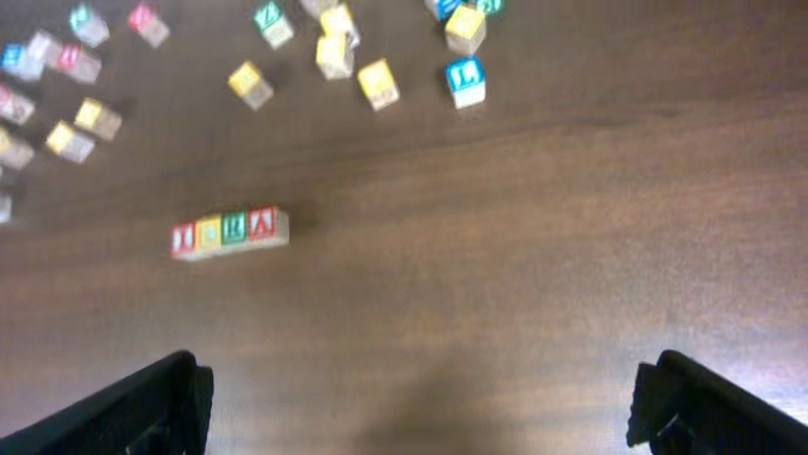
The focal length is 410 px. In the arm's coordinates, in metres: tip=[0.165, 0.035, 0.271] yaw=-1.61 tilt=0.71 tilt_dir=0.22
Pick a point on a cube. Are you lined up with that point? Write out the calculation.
Cube: pixel (467, 23)
Where the gripper would land if lowered vertically: (471, 346)
Offset right in the picture ≈ 0.009 m
Offset up in the picture ≈ 0.318 m
Picture right, in the arm's axes = (cos(yaw), sin(yaw)) = (cos(-1.61), sin(-1.61)) = (-0.039, -0.999)
Picture up, in the arm's axes = (-sin(yaw), cos(yaw)) = (0.999, -0.039)
Move = offset right × picture right + offset up × picture up = 0.009 × (-0.039, -0.999) + 0.318 × (0.999, -0.039) = (0.317, -0.021) m
Goal = tip + move = (0.165, 0.035) + (0.317, -0.021) = (0.482, 0.014) m
Distance to move = √(0.317² + (-0.021)²) = 0.318 m
Lined up (within 0.02 m)? 0.318 ≥ 0.02, so no
